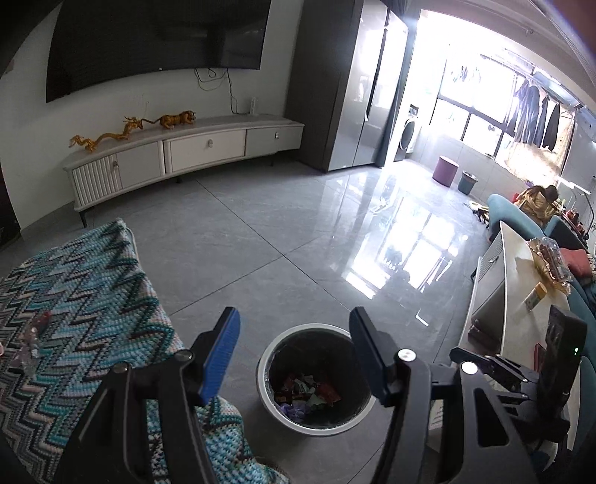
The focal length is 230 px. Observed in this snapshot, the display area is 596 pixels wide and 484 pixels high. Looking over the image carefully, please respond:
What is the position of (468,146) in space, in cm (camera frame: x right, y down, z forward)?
(266.9, -160.8, 249.7)

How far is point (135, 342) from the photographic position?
18.8 centimetres

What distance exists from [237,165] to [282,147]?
1.323 feet

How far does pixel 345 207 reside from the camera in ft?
4.910

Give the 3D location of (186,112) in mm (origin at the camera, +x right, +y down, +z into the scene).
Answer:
(-713, -909, 1188)

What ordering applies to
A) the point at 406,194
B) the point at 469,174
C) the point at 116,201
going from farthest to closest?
the point at 469,174, the point at 406,194, the point at 116,201

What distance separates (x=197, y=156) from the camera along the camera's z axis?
4.313ft

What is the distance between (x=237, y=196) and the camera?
1391 mm

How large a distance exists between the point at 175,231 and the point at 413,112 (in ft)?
10.581

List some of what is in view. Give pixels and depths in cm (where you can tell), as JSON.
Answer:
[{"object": "trash bin", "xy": [268, 395], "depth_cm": 36.1}, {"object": "zigzag blanket", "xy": [86, 298]}]

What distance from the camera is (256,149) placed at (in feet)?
5.316

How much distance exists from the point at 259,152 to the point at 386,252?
119.9 cm

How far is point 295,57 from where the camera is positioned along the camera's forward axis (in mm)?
1517

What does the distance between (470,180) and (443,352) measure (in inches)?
114.78

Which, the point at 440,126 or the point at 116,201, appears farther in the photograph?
the point at 440,126

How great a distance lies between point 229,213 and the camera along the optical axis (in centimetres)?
123.2

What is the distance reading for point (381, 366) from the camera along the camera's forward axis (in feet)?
0.243

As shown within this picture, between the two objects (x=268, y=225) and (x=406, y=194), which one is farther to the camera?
(x=406, y=194)
